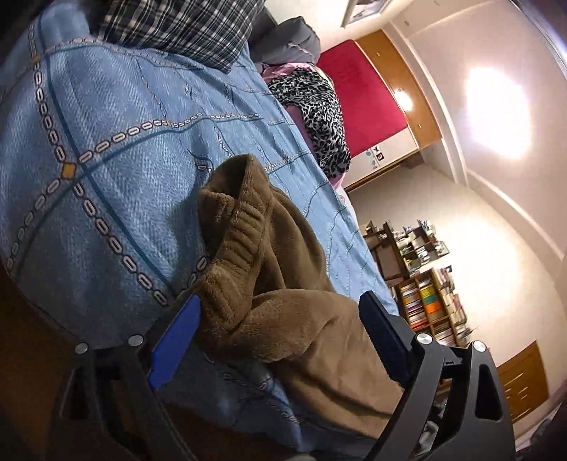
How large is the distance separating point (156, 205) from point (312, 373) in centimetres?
19.6

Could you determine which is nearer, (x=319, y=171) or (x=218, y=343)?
(x=218, y=343)

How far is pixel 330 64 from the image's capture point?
2.673 m

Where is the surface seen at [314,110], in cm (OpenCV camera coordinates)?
(18.9, -67.8, 105.4)

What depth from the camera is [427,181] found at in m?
4.315

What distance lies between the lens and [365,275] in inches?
33.70

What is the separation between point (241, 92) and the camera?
19.87 inches

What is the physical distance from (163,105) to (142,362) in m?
0.244

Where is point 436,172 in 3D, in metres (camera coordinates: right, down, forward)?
(3.947, -1.551, 4.308)

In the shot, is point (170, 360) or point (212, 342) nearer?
point (170, 360)

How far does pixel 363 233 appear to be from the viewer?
12.757 ft

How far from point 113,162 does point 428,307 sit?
3.067 meters

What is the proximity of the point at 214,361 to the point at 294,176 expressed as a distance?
1.670 feet

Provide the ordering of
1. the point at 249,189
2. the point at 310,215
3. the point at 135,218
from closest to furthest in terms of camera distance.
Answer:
the point at 135,218, the point at 249,189, the point at 310,215

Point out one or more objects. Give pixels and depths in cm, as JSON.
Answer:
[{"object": "blue patterned bedspread", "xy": [124, 142], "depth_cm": 12.3}]

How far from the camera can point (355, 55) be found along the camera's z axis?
251.8cm

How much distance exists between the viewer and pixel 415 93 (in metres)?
2.839

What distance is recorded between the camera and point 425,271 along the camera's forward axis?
2559 millimetres
